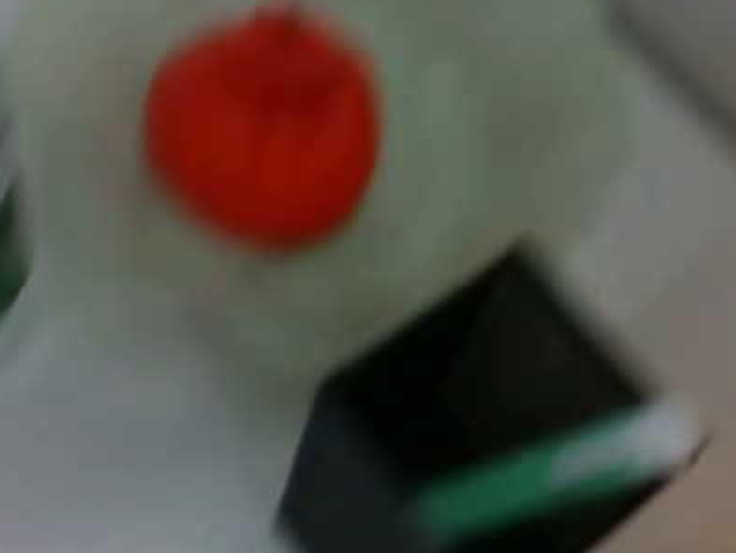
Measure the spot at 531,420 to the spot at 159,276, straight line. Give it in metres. 0.145 metres
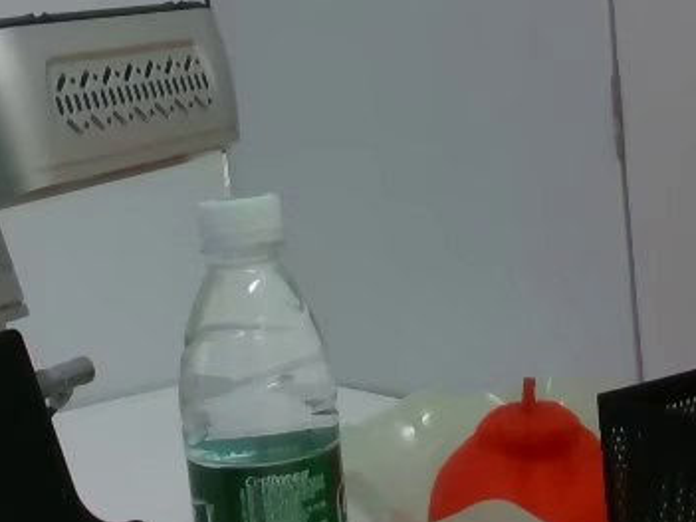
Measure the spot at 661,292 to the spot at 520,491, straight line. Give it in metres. 0.210 metres
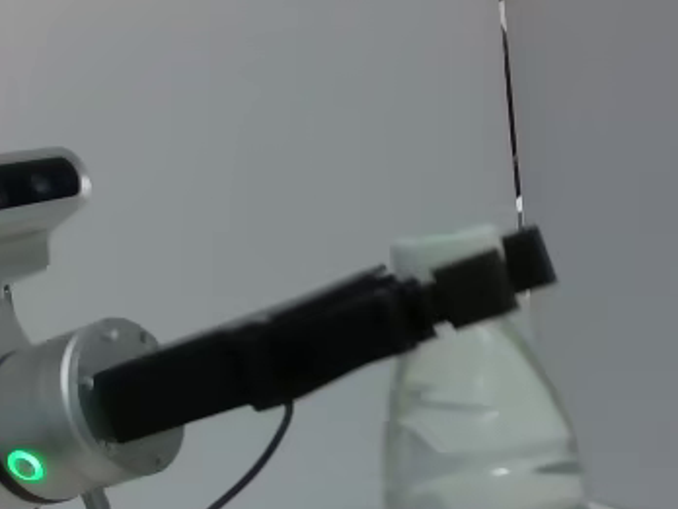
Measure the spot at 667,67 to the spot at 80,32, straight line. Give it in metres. 0.384 metres
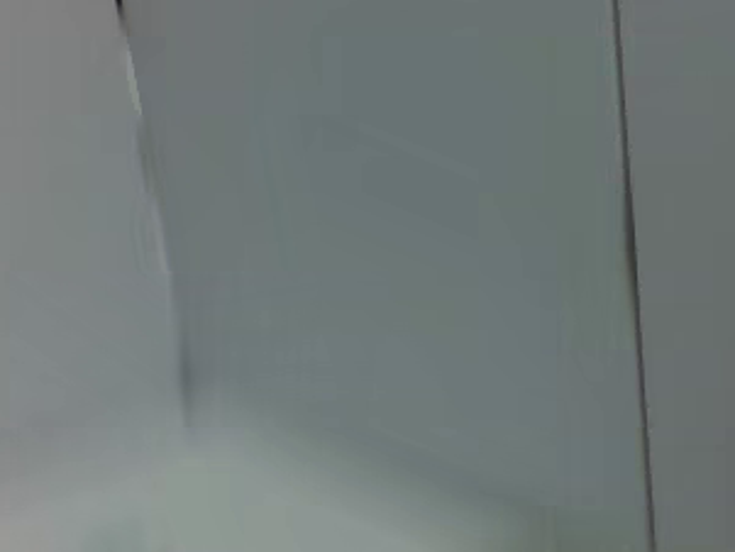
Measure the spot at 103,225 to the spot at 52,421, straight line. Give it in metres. 0.125 metres
